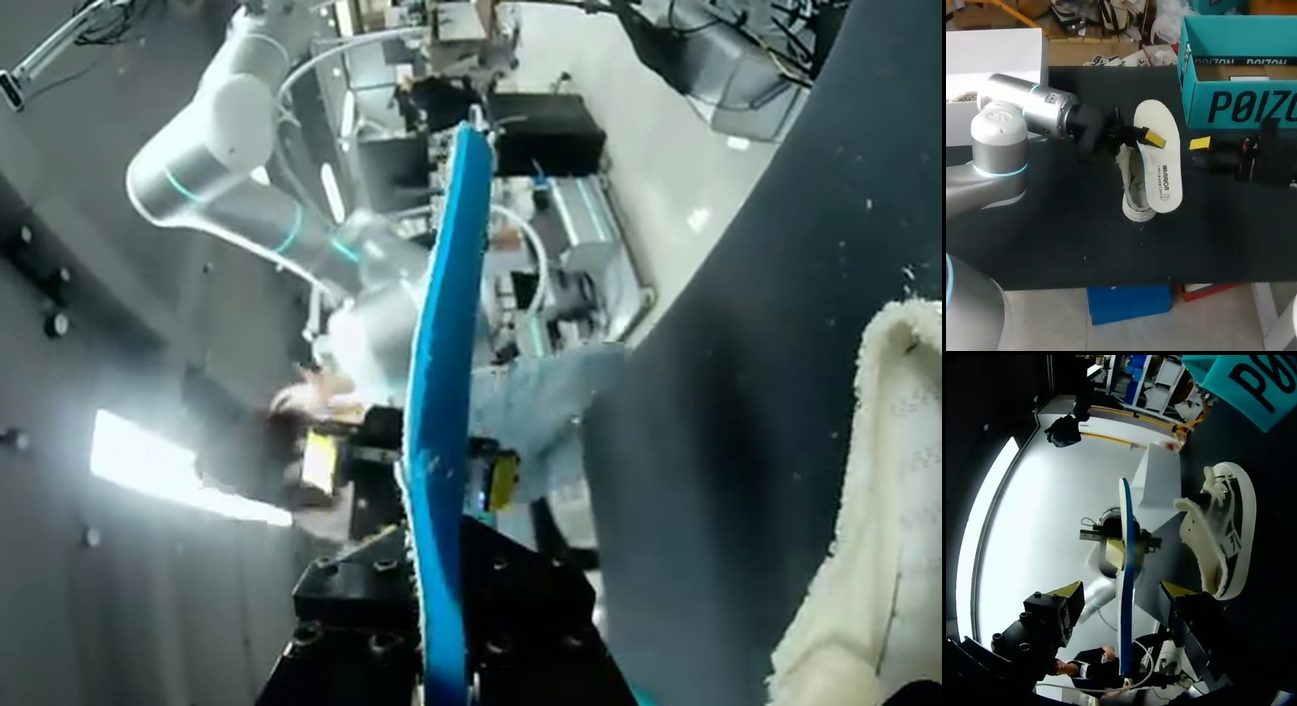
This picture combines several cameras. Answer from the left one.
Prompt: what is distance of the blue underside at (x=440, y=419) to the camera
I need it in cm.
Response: 8.0 centimeters

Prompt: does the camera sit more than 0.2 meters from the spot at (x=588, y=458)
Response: yep

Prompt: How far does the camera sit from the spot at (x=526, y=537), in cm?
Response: 124.5 centimeters

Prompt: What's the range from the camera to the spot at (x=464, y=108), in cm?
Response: 357.2 centimeters

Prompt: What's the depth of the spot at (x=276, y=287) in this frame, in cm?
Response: 453.8 centimeters

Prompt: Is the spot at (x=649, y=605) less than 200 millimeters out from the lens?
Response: nope

